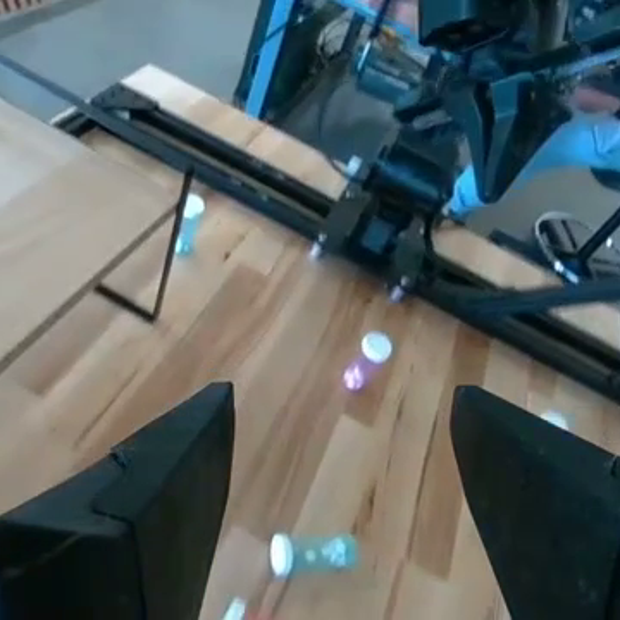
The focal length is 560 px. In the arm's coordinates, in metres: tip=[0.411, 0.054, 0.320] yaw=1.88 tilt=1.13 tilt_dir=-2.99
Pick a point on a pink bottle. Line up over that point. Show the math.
Pink bottle: pixel (374, 355)
Going straight down, the gripper lands: below the picture
Error right in the picture: about 0.141 m
Error up in the picture: about 0.257 m
Picture right, in the arm's axes = (cos(yaw), sin(yaw)) = (cos(1.88), sin(1.88)) = (-0.304, 0.953)
Picture up, in the arm's axes = (-sin(yaw), cos(yaw)) = (-0.953, -0.304)
Move = error right * picture right + error up * picture up = 0.141 * (-0.304, 0.953) + 0.257 * (-0.953, -0.304) = (-0.288, 0.056) m
Goal = tip + move = (0.411, 0.054) + (-0.288, 0.056) = (0.123, 0.110) m
Length of the move = sqrt((-0.288)^2 + 0.056^2) = 0.293 m
Lined up before the move (within 0.02 m)? 0.293 >= 0.02, so no
